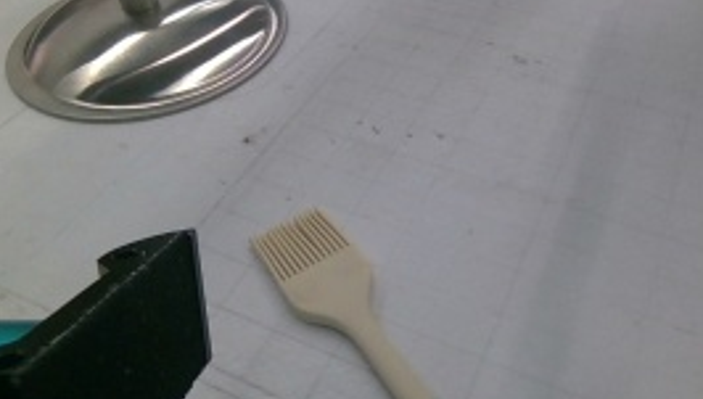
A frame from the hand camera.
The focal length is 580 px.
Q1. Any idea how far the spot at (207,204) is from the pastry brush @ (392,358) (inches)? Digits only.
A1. 4.2

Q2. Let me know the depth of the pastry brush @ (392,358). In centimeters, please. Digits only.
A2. 18.9

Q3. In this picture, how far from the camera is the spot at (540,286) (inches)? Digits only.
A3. 8.1

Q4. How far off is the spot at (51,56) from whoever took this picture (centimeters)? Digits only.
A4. 32.2

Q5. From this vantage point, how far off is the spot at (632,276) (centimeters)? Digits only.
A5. 20.3

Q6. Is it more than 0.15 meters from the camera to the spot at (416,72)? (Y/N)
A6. Y.

